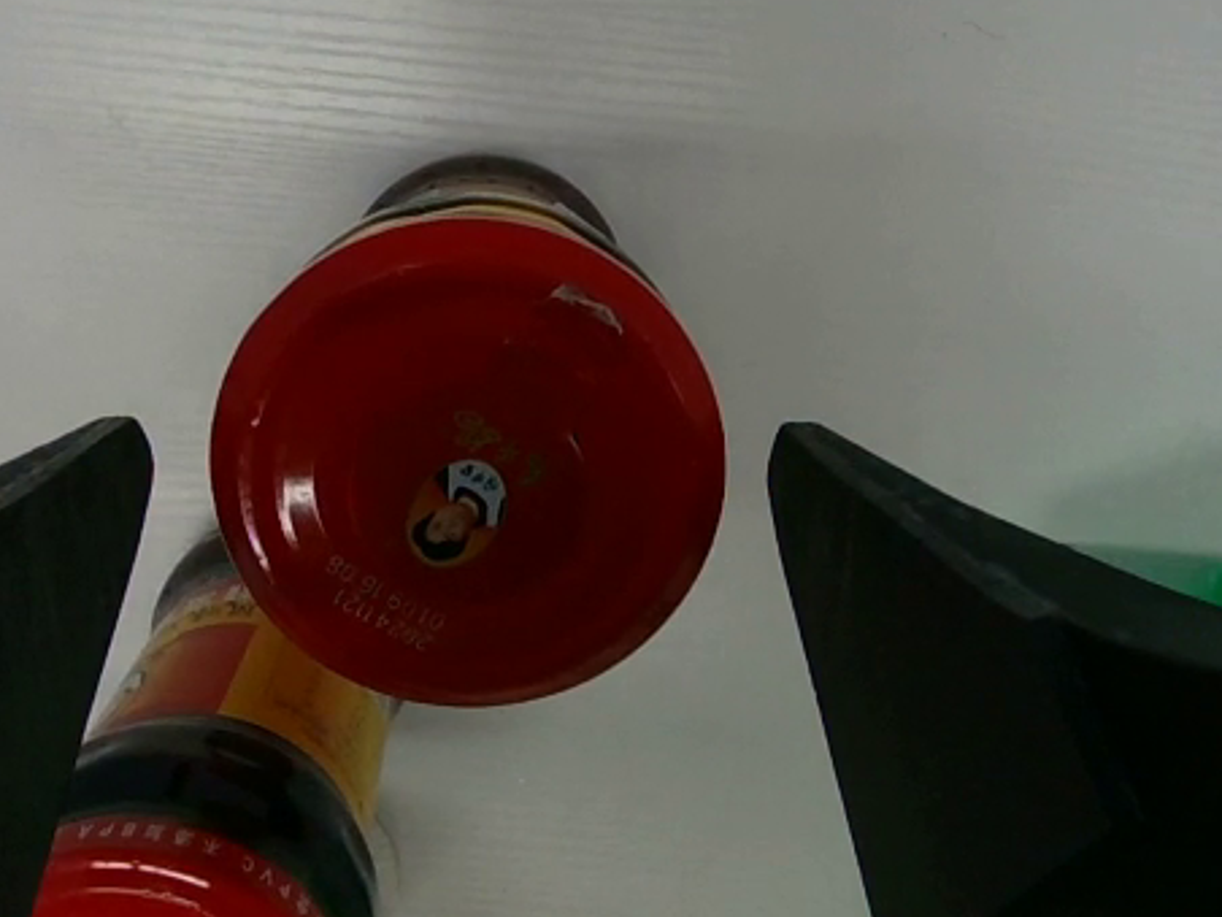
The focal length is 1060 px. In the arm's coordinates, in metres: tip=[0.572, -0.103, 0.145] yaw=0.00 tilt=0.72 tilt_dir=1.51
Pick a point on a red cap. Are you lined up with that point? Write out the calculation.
Red cap: pixel (469, 463)
Where the gripper would land if lowered vertically: (459, 440)
Gap right in the image: about 0.001 m
Gap up in the image: about 0.002 m
Image right, in the arm's axes = (cos(yaw), sin(yaw)) = (cos(0.00), sin(0.00)) = (1.000, 0.000)
Image up, in the arm's axes = (-sin(yaw), cos(yaw)) = (0.000, 1.000)
Move = gap right * image right + gap up * image up = 0.001 * (1.000, 0.000) + 0.002 * (0.000, 1.000) = (0.001, 0.002) m
Goal = tip + move = (0.572, -0.103) + (0.001, 0.002) = (0.573, -0.101) m
Distance to move = sqrt(0.001^2 + 0.002^2) = 0.002 m
Lined up (within 0.02 m)? 0.002 < 0.02, so yes
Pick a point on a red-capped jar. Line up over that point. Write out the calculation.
Red-capped jar: pixel (217, 829)
Where the gripper would land if lowered vertically: (459, 440)
Gap right in the image: about -0.037 m
Gap up in the image: about -0.060 m
Image right, in the arm's axes = (cos(yaw), sin(yaw)) = (cos(0.00), sin(0.00)) = (1.000, 0.000)
Image up, in the arm's axes = (-sin(yaw), cos(yaw)) = (0.000, 1.000)
Move = gap right * image right + gap up * image up = -0.037 * (1.000, 0.000) + (-0.060) * (0.000, 1.000) = (-0.037, -0.060) m
Goal = tip + move = (0.572, -0.103) + (-0.037, -0.060) = (0.535, -0.163) m
Distance to move = sqrt((-0.037)^2 + (-0.060)^2) = 0.070 m
Lined up to begin with (within 0.02 m)? 0.070 >= 0.02, so no
